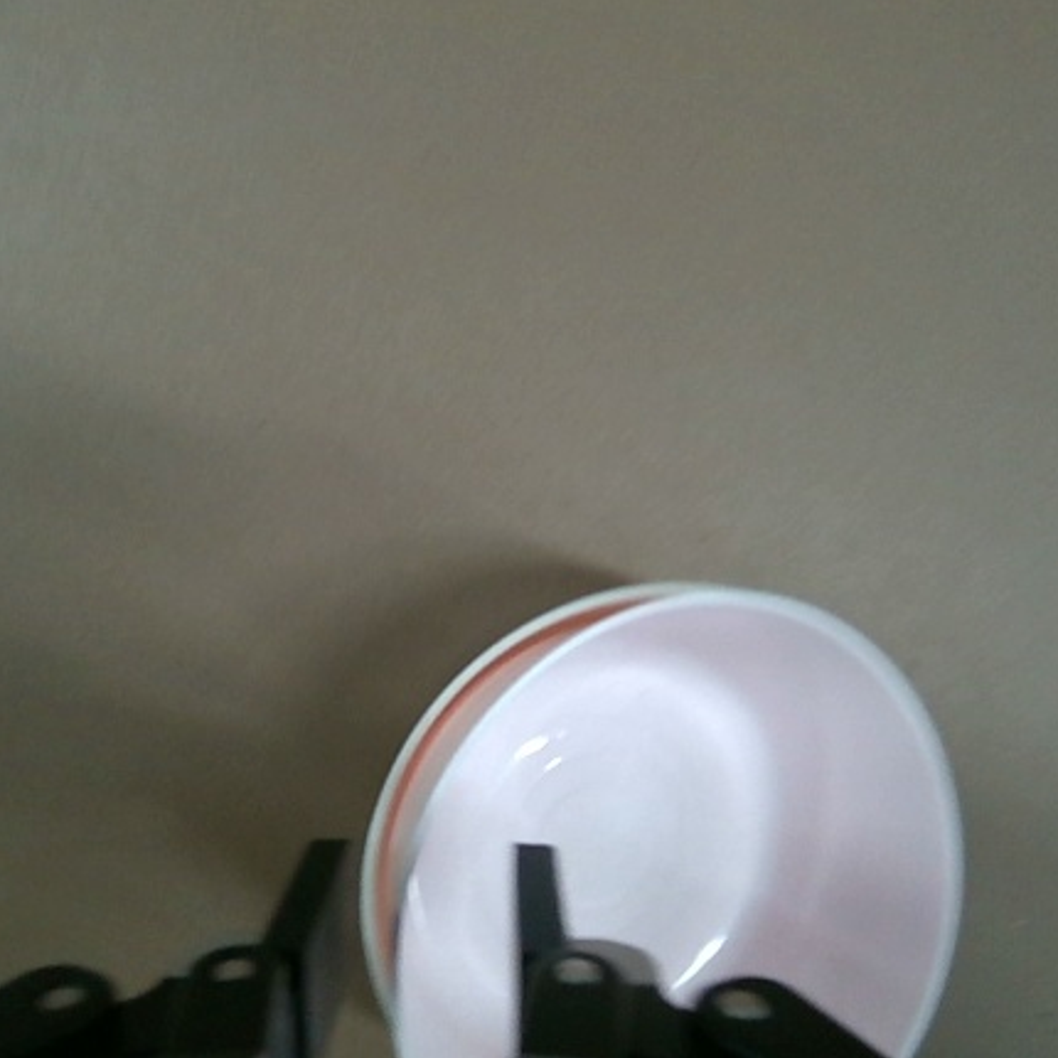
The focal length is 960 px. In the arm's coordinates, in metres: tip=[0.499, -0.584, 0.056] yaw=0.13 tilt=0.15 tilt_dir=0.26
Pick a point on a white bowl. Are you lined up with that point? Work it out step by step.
White bowl: at (724, 761)
Spot straight below the gripper: (424, 908)
Error right in the image ~ 0.070 m
Error up in the image ~ 0.016 m
Image right, in the arm's axes = (cos(yaw), sin(yaw)) = (cos(0.13), sin(0.13)) = (0.992, 0.130)
Image up, in the arm's axes = (-sin(yaw), cos(yaw)) = (-0.130, 0.992)
Move = error right * image right + error up * image up = 0.070 * (0.992, 0.130) + 0.016 * (-0.130, 0.992) = (0.067, 0.025) m
Goal = tip + move = (0.499, -0.584) + (0.067, 0.025) = (0.566, -0.559) m
Distance to move = sqrt(0.067**2 + 0.025**2) = 0.072 m
Lined up (within 0.02 m)? 0.072 >= 0.02, so no
